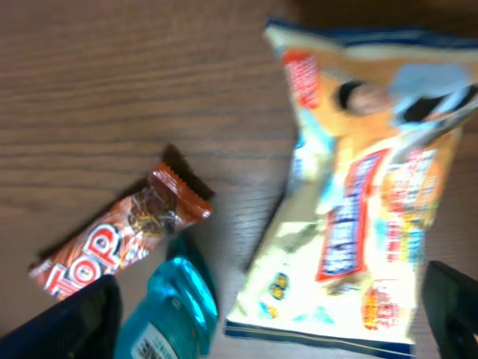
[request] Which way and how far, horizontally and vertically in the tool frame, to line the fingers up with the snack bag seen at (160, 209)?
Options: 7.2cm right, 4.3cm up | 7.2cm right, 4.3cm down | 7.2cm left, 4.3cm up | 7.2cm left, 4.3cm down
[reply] 7.2cm left, 4.3cm down
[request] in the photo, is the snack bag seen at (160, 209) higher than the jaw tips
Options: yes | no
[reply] yes
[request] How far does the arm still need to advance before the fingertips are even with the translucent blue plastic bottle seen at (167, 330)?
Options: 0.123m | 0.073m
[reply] 0.073m
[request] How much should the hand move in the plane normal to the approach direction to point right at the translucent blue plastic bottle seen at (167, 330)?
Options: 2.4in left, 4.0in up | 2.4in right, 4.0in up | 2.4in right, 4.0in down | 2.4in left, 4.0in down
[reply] 2.4in left, 4.0in down
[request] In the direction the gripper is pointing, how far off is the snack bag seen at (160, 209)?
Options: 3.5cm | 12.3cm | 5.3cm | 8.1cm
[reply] 12.3cm
